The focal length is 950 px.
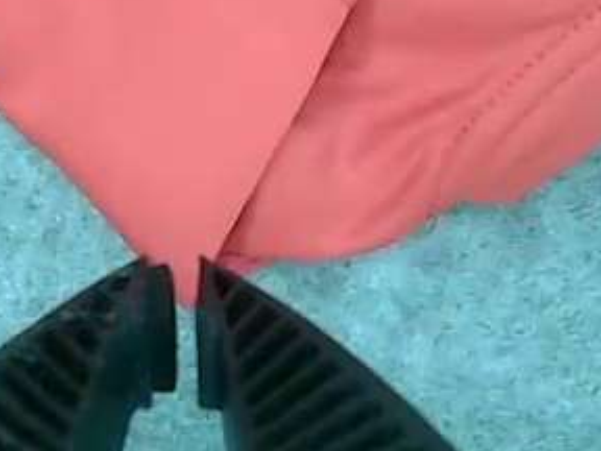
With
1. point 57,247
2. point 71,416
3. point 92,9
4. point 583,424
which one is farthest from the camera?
point 583,424

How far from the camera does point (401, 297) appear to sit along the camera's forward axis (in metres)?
0.23

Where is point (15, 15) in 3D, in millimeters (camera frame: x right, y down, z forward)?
(-56, -42, 182)

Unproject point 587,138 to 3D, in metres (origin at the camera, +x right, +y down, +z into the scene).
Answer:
(0.059, -0.018, 0.204)

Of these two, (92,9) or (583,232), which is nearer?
(92,9)

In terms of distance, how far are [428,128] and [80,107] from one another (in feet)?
0.23

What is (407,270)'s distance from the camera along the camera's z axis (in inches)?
8.80

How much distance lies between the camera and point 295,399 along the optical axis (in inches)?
4.22

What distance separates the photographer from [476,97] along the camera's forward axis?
196 mm

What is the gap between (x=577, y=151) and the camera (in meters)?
0.21

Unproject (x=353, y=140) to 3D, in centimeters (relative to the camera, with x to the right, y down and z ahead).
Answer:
(1.1, -1.8, 19.8)

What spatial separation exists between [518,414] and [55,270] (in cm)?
12.0

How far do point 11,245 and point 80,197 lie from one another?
2.1 centimetres

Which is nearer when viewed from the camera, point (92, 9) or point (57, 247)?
point (92, 9)

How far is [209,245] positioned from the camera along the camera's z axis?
0.20 m

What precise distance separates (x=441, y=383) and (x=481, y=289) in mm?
28

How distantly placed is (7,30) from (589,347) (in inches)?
6.05

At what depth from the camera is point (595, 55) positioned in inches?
7.60

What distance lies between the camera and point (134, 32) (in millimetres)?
186

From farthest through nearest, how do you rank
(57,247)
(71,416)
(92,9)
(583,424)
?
(583,424)
(57,247)
(92,9)
(71,416)

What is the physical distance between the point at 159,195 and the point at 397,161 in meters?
0.05

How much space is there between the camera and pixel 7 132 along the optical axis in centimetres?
19.9

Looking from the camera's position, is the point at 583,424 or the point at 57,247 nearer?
the point at 57,247
